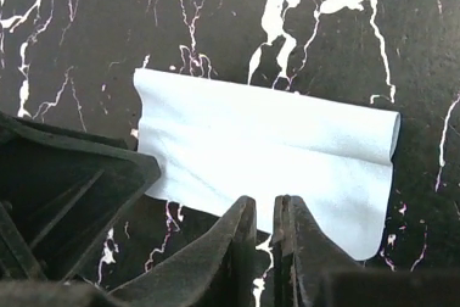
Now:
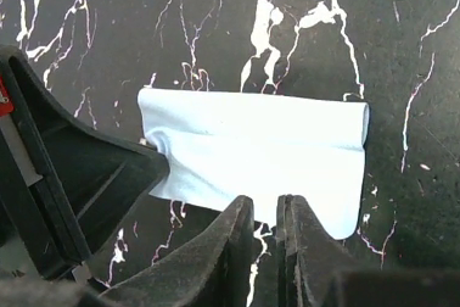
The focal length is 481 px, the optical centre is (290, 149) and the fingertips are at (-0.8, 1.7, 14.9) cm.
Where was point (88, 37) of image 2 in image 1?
[70, 8]
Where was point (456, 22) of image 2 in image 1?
out of view
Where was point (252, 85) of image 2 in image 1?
[262, 78]
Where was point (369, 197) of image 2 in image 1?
[395, 216]
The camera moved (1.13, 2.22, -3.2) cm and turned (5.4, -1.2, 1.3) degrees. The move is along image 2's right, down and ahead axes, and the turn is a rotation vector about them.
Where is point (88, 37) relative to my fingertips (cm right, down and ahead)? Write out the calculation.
Match in image 1: (70, 8)
Lens distortion: small
Corrected for the turn = (70, 8) rotated by (-5.4, 1.2, -1.3) degrees = (84, 62)
Parallax in y = 62 - 37 = 25 px
Pixels from centre = 62 - 149 = -87 px
Depth = (focal length * move down - pixels from centre * move ahead) / parallax = (481 * 2.22 - (-87) * (-3.2)) / 25 = (1067.82 - 278.4) / 25 = 789.42 / 25 = 31.6 cm
Right of the camera ~ -13.5 cm
Down from the camera ~ -7.5 cm
From the fingertips = (right, down, depth) - fingertips = (-13.5, -7.5, 31.6) - (-0.8, 1.7, 14.9) = (-12.7, -9.2, 16.7) cm
Between the fingers? no
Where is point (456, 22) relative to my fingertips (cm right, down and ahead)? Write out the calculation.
Match in image 1: out of view, so can't triangulate
Depth by eye ~ 20.5 cm
Right of the camera ~ 7.2 cm
Down from the camera ~ -5.5 cm
From the fingertips = (right, down, depth) - fingertips = (7.2, -5.5, 20.5) - (-0.8, 1.7, 14.9) = (8.0, -7.2, 5.6) cm
Between the fingers? no
